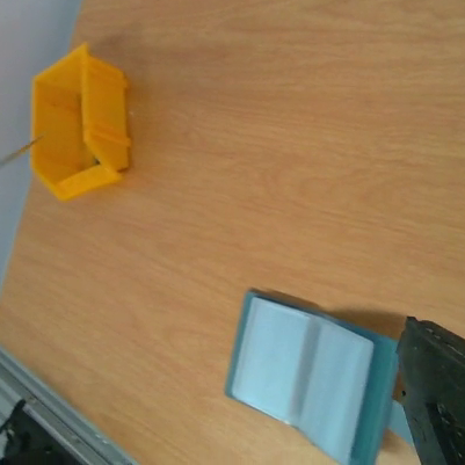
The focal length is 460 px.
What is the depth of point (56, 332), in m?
0.634
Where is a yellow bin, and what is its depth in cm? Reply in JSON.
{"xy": [70, 166], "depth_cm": 65.4}
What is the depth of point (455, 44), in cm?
37.9
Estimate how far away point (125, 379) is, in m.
0.536
